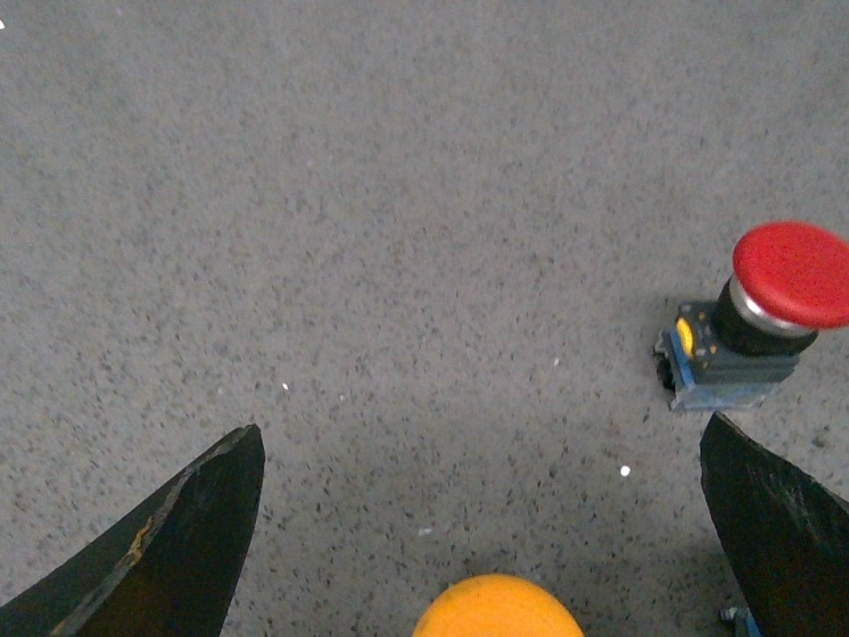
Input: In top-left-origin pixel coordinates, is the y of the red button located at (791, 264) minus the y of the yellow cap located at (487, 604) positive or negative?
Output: negative
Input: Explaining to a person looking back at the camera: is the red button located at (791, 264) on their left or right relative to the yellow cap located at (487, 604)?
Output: left
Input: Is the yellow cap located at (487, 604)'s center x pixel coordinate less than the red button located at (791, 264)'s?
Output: yes
